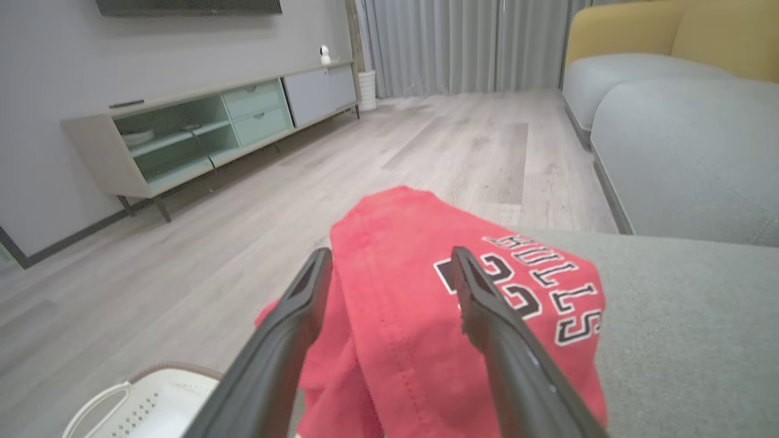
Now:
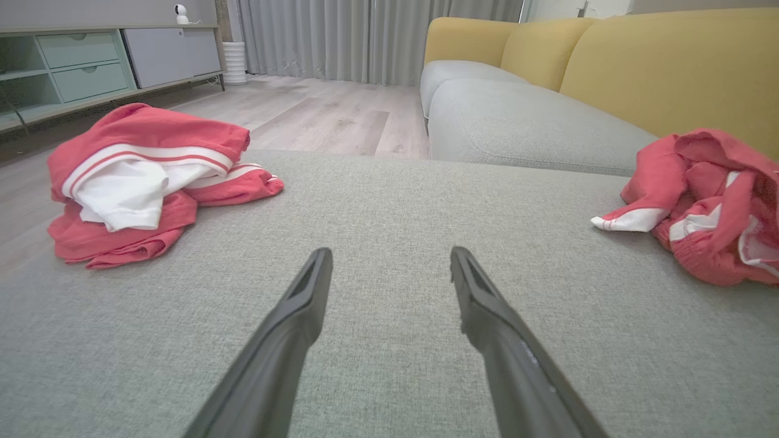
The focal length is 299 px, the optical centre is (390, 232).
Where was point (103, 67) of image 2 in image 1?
[269, 112]
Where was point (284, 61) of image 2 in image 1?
[409, 81]
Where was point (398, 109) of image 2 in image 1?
[538, 119]
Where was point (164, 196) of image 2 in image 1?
hidden
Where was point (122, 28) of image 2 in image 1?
[282, 76]
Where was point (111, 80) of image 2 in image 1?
[274, 123]
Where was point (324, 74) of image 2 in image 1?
[448, 89]
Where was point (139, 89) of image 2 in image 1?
[295, 128]
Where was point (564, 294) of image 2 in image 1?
out of view
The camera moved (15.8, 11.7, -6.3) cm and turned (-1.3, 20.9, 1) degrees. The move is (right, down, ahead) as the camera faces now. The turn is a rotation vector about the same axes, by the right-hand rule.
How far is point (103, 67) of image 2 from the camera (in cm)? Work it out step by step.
Match in image 1: (269, 112)
Lens distortion: too large to triangulate
Depth ≈ 148.1 cm
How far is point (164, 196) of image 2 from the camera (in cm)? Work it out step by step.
Match in image 1: hidden, so can't triangulate
Depth ≈ 23.8 cm
